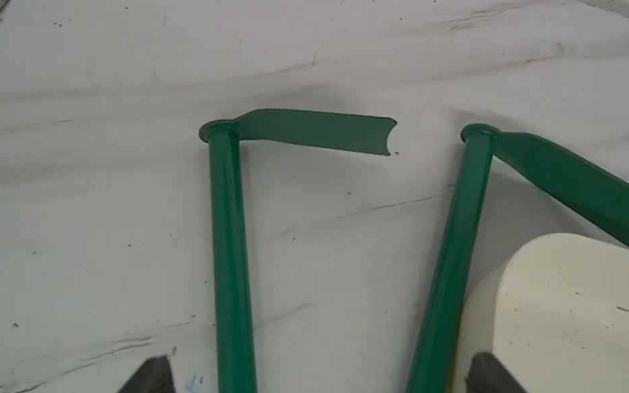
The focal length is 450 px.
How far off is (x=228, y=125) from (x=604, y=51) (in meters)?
0.367

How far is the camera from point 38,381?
277 mm

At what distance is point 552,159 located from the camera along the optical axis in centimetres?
33.5

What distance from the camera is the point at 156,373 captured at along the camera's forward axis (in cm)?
9.0

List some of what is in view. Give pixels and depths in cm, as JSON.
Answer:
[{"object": "hoes", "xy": [233, 269], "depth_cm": 29.2}]

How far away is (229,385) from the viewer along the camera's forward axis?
27.5cm

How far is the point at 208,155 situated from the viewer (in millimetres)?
317

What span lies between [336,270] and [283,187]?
0.065 metres

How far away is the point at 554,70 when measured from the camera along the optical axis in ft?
1.355

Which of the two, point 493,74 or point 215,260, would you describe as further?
point 493,74

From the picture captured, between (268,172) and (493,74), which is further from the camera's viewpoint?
(493,74)

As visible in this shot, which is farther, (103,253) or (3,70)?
(3,70)

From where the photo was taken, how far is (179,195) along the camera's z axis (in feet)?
1.055

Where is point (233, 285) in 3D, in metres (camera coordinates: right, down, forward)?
(-0.050, 0.049, 0.289)

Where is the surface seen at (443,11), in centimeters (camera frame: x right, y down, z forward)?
(12.4, -16.6, 41.8)

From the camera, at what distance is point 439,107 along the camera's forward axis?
379mm

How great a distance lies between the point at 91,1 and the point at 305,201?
24.4cm

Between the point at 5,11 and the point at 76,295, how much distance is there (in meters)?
0.232
